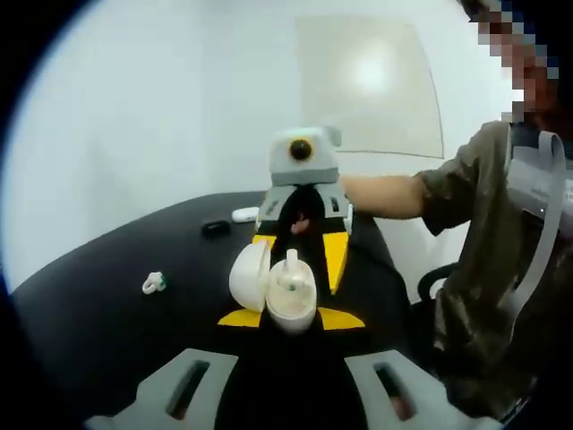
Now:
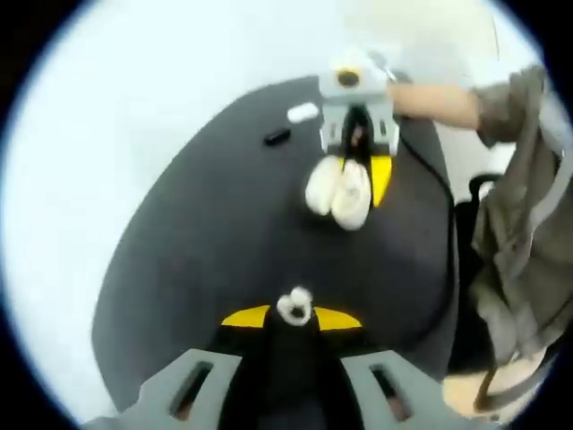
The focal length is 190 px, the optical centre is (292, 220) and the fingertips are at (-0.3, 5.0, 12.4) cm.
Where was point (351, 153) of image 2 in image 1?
[292, 242]
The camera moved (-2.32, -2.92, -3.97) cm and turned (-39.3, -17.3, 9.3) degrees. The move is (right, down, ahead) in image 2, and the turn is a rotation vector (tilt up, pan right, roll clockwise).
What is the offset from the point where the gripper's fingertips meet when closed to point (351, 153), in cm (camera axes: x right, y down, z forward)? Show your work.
Match in image 1: (292, 242)
Lens distortion: too large to triangulate
Depth: about 20.7 cm
Right of the camera: about 7.0 cm
Down from the camera: about -7.9 cm
From the fingertips = (right, down, depth) - fingertips = (7.0, -7.9, 20.7) - (-0.3, 5.0, 12.4) = (7.3, -12.9, 8.3) cm
Is that point where the fingertips would close? no
